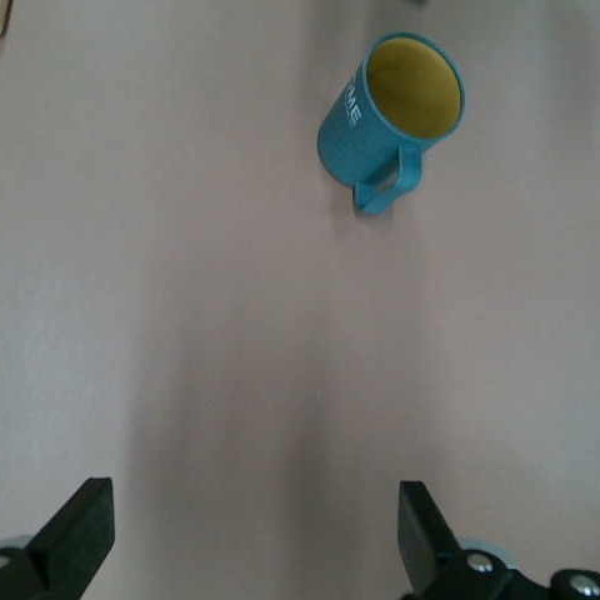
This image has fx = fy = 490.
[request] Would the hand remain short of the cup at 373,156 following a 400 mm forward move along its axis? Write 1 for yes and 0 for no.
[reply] 0
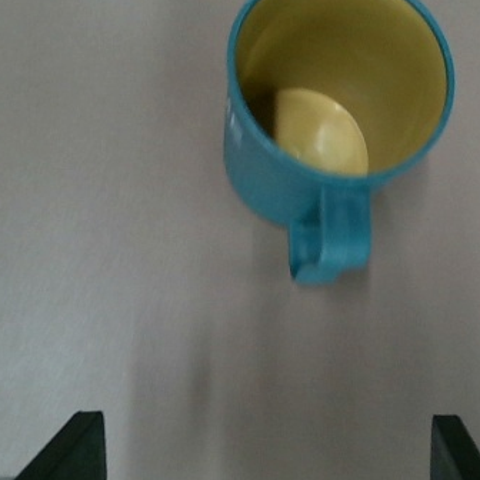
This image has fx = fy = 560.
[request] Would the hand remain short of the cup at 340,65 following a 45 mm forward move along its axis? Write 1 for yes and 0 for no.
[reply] 1
